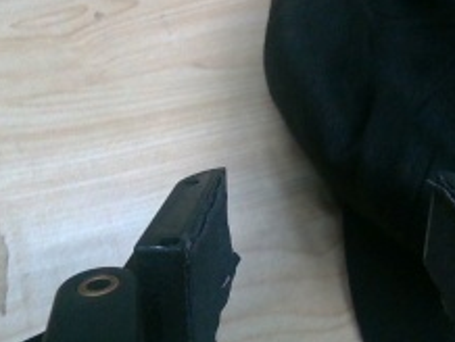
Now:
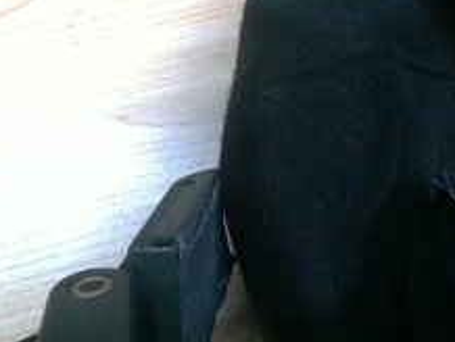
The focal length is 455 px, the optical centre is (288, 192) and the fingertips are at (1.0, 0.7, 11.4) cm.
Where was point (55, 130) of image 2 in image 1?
[157, 71]
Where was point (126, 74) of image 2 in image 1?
[198, 41]
